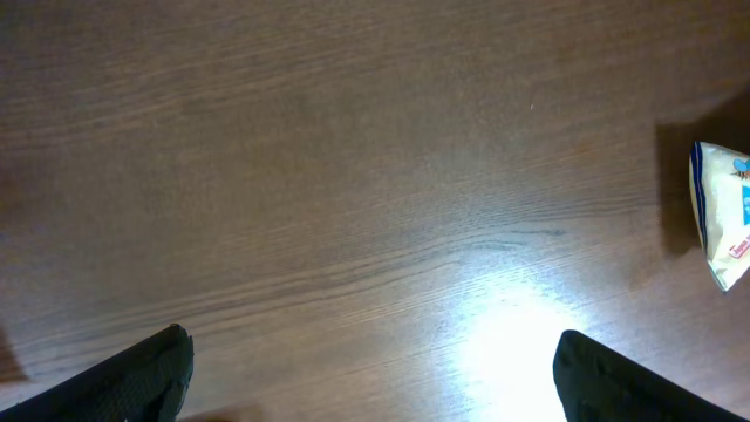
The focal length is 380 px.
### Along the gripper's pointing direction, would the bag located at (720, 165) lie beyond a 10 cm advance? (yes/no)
Yes

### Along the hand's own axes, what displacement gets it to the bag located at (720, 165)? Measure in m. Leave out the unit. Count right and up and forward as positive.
[+0.284, -0.024, +0.226]

